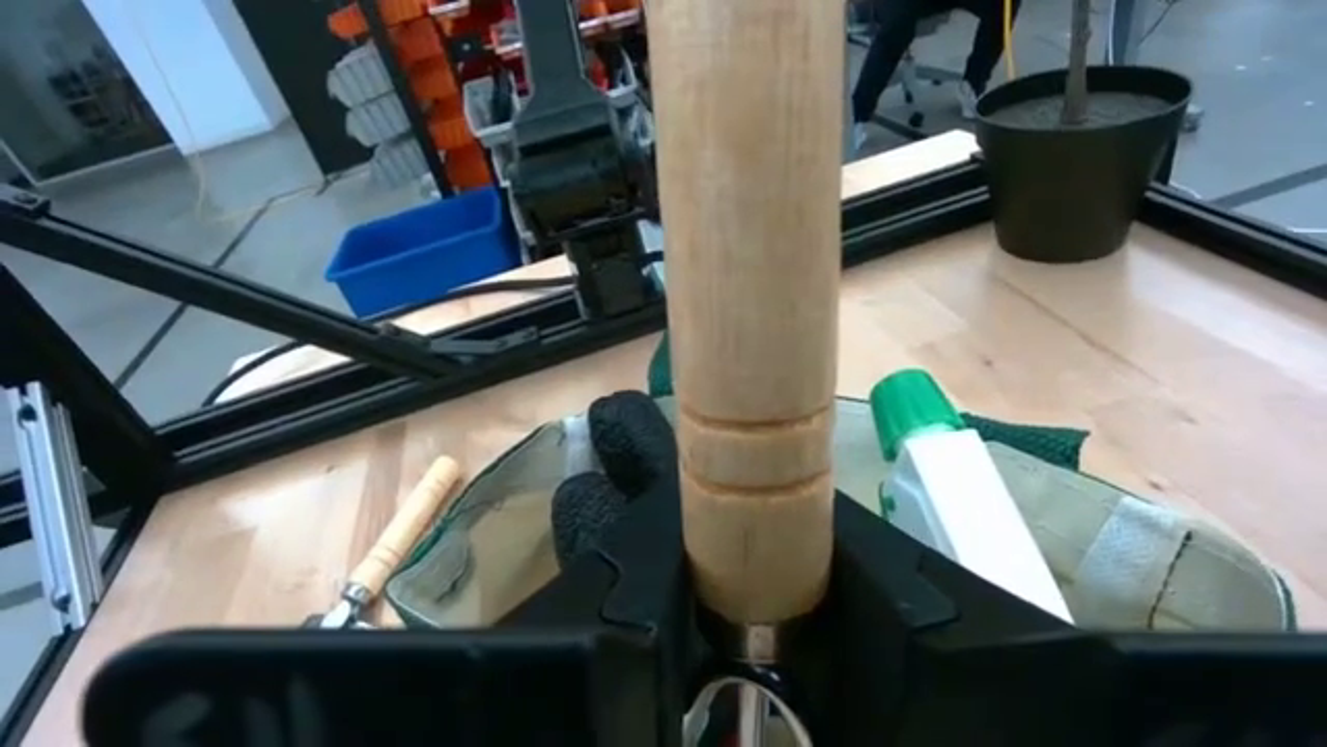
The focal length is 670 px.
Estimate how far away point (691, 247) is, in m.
0.065
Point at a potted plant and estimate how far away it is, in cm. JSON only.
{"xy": [1075, 123], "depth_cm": 42.2}
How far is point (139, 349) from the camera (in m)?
2.726
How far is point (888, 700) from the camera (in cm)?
6.2
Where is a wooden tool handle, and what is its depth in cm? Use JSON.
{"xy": [743, 52], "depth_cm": 5.7}
